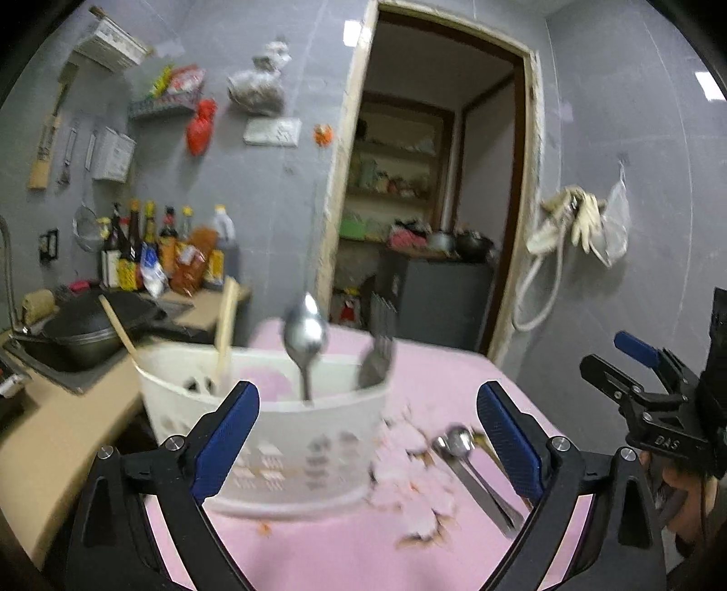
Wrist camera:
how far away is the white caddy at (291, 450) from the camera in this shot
0.158 m
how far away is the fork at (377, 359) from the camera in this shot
0.199 m
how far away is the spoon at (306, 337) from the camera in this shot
0.219 m
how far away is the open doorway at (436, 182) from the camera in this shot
2.005 m
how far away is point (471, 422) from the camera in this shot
0.347 m
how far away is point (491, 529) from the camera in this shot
0.178 m
